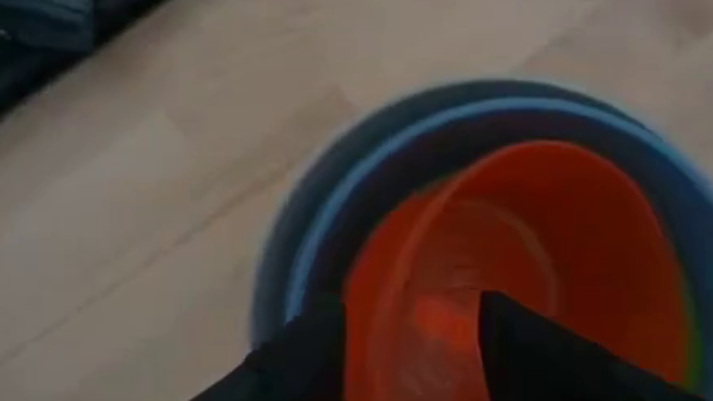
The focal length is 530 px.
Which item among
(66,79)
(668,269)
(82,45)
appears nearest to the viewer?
(668,269)

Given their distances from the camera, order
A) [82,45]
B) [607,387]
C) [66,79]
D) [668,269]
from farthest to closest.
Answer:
[66,79] > [82,45] > [668,269] > [607,387]

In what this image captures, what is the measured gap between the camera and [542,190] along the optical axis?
174 millimetres

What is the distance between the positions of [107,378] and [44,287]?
53mm

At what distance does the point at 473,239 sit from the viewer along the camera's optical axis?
178mm

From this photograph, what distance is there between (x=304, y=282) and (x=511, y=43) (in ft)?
0.54

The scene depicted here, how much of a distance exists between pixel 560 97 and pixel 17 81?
23.9 cm

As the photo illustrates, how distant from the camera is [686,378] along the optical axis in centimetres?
16.6

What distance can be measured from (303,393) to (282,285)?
0.11 meters

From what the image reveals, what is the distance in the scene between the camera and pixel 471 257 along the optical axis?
0.18 metres

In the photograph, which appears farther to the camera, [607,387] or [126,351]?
[126,351]

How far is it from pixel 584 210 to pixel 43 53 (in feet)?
0.79

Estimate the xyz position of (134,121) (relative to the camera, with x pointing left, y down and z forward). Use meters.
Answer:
(0.107, -0.038, 0.260)

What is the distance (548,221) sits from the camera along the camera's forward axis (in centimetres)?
18.1

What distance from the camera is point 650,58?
0.25 m

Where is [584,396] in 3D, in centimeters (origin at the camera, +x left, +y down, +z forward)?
(-2.8, 2.4, 6.4)

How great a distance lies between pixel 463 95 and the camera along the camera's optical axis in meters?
0.17

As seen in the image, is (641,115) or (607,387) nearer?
(607,387)

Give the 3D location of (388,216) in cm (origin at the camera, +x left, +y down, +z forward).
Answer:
(-1.1, 0.6, 17.3)

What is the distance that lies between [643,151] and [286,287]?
12.2 cm

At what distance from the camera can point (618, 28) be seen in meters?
0.26

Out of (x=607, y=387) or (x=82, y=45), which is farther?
(x=82, y=45)

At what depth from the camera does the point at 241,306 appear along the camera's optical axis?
24.8cm
